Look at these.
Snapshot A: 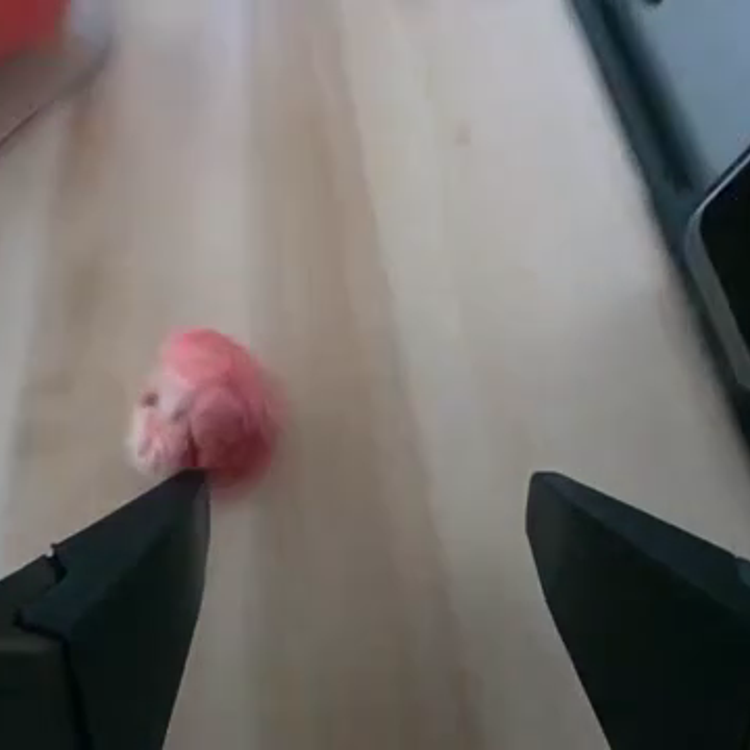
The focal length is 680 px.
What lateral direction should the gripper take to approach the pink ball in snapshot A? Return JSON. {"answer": "left"}
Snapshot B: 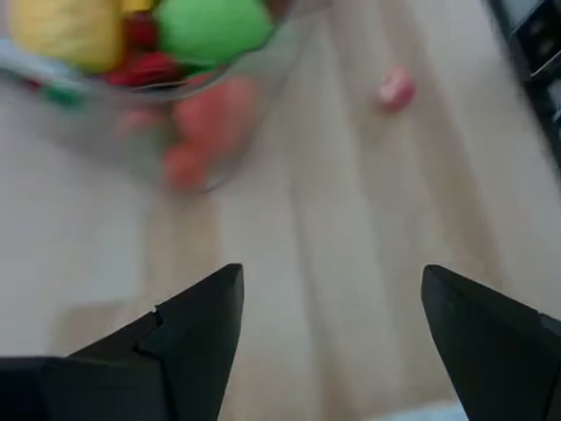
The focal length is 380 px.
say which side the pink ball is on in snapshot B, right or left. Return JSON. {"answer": "right"}
